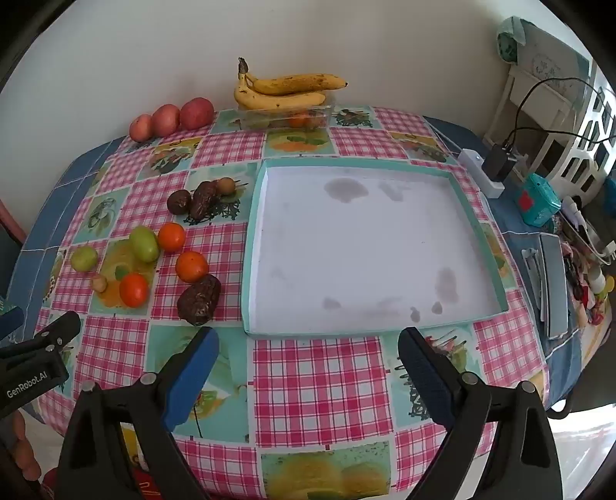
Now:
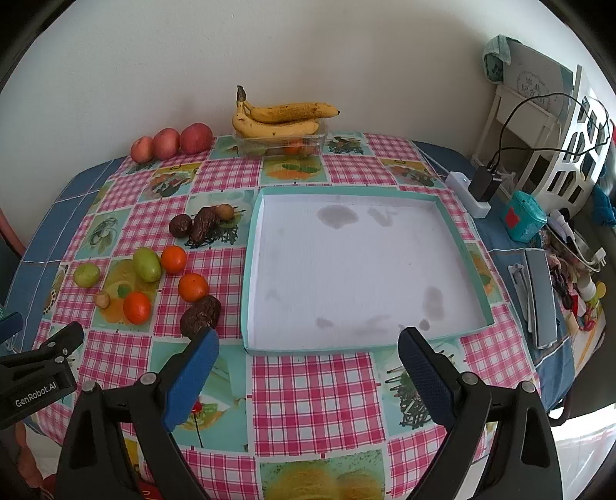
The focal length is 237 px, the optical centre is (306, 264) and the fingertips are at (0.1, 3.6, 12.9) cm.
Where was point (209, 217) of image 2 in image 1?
[209, 191]
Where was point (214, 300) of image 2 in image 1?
[214, 280]
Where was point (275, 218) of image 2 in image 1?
[279, 192]
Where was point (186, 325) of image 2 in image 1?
[184, 307]
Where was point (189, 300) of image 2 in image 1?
[188, 281]
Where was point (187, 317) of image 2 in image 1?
[185, 298]
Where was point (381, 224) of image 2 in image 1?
[392, 199]
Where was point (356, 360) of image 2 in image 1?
[365, 345]
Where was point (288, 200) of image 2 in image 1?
[293, 173]
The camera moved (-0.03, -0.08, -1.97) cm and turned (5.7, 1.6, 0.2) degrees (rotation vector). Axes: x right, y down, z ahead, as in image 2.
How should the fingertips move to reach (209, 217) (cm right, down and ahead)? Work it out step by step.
In image 1: (209, 191)
Lens distortion: small
With the camera's turn undone = (209, 191) rotated by (-5.7, -1.6, -0.2) degrees = (204, 216)
Disparity in x = 204 − 209 = -5 px, too small to triangulate
Depth by eye ≈ 30.7 cm
Right of the camera ≈ -13.7 cm
Down from the camera ≈ -6.6 cm
From the fingertips = (right, down, depth) − fingertips = (-13.7, -6.6, 30.7) − (0.1, 3.6, 12.9) = (-13.8, -10.2, 17.8) cm
Between the fingers? no
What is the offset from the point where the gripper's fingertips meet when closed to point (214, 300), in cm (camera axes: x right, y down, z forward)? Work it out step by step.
In image 1: (214, 280)
Lens distortion: too large to triangulate
Depth by eye ≈ 24.4 cm
Right of the camera ≈ -10.1 cm
Down from the camera ≈ 4.0 cm
From the fingertips = (right, down, depth) − fingertips = (-10.1, 4.0, 24.4) − (0.1, 3.6, 12.9) = (-10.2, 0.4, 11.5) cm
Between the fingers? no
